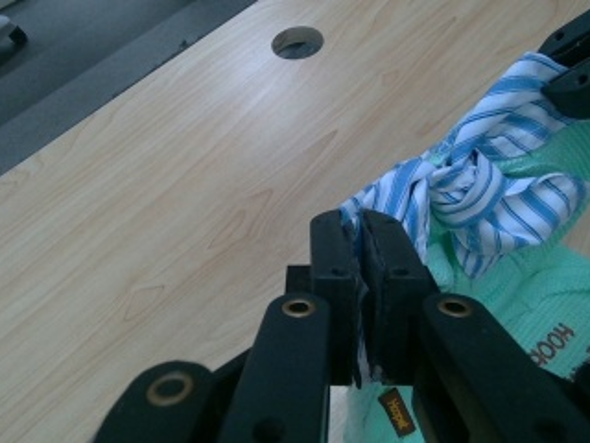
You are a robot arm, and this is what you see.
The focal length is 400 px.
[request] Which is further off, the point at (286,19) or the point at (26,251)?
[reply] The point at (286,19), I'd say.
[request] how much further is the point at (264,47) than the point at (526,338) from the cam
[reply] 166 millimetres more distance.
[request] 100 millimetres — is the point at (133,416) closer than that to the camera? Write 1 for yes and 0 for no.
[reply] 1
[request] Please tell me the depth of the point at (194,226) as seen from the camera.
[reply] The camera is 285 millimetres from the point at (194,226).
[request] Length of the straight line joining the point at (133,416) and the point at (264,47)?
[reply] Roughly 374 millimetres in a straight line.
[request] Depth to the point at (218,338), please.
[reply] Its depth is about 242 millimetres.
